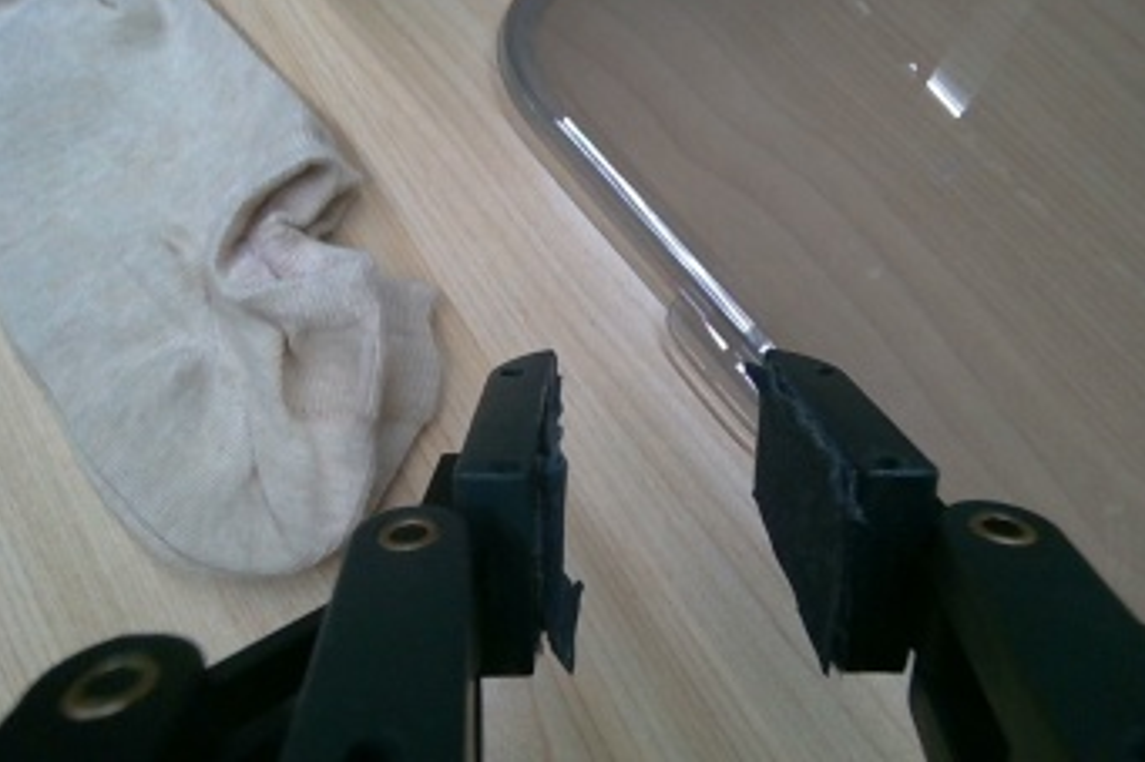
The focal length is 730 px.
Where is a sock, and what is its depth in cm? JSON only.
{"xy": [169, 293], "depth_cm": 17.4}
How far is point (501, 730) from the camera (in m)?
0.145
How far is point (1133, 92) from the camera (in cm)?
18.9
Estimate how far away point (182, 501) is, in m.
0.156
